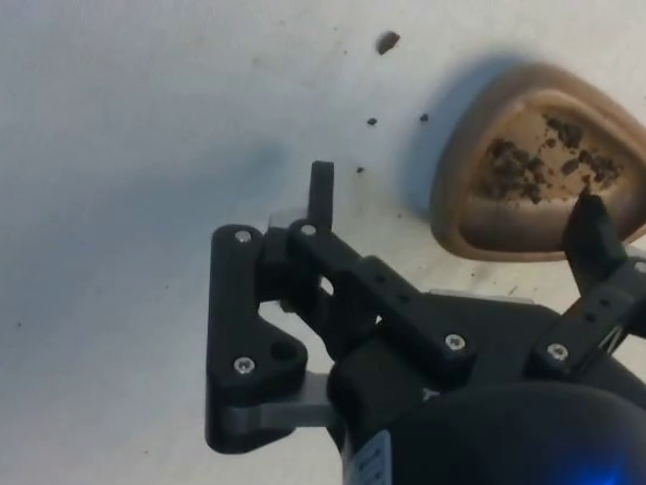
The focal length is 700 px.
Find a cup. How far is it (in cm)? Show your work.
Location: (551, 163)
Edge pixels: (505, 261), (608, 97)
Size in the image = √((608 − 505)² + (261 − 97)²) = 194 px
True size ≈ 7.3 cm
Depth = focal length × true size / size in the image = 700 × 7.3 / 194 = 26.3 cm
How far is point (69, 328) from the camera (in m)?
0.308
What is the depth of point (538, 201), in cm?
28.0
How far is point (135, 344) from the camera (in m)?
0.317
